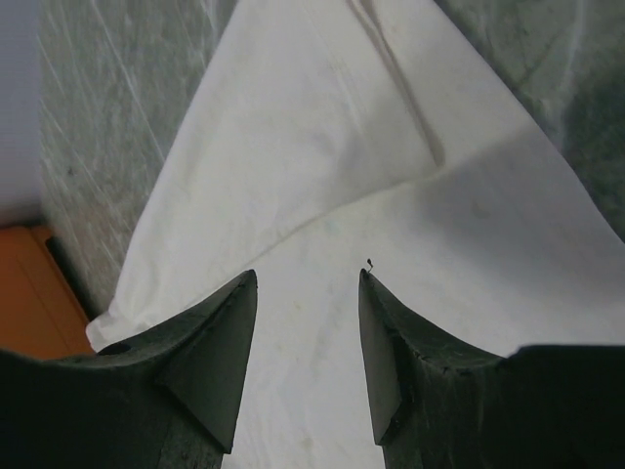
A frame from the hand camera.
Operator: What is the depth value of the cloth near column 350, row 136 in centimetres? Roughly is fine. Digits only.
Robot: 17
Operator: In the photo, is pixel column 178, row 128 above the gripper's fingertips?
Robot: yes
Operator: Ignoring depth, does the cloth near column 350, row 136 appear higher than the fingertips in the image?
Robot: yes
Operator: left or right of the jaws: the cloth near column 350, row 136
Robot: right
